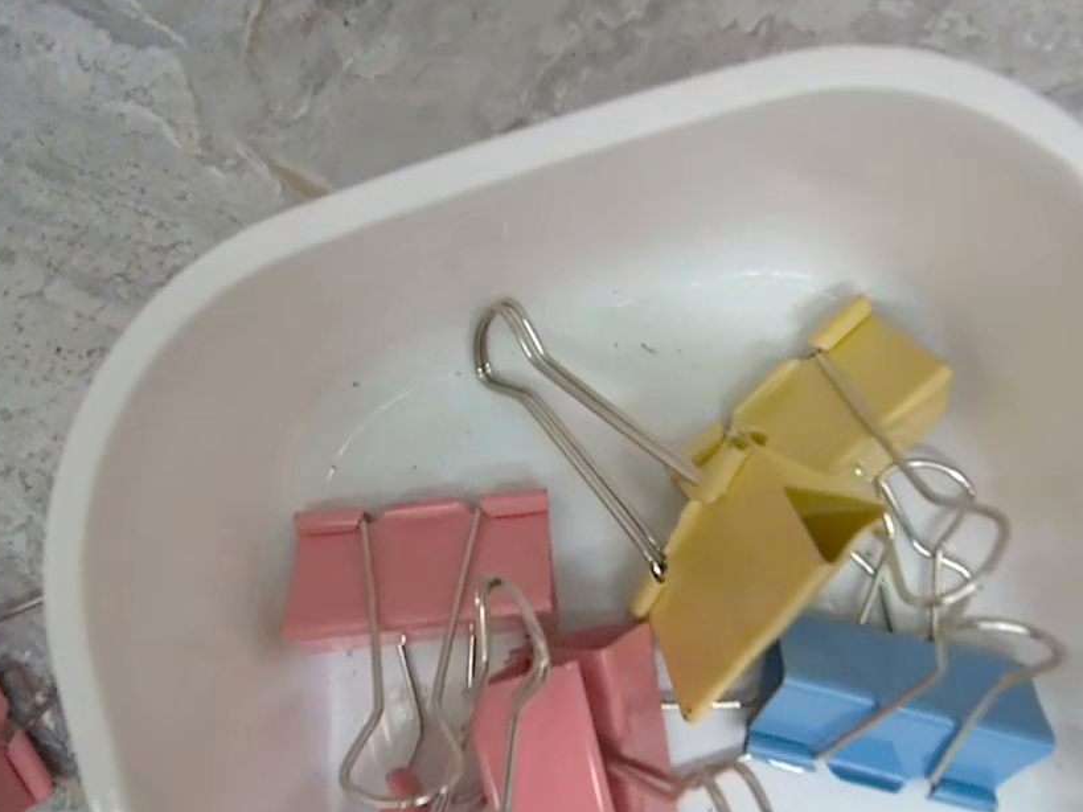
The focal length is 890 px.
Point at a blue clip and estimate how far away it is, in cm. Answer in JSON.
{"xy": [839, 669], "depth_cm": 16.8}
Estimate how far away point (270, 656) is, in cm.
17.4
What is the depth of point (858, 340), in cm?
17.4
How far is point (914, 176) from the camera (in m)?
0.145
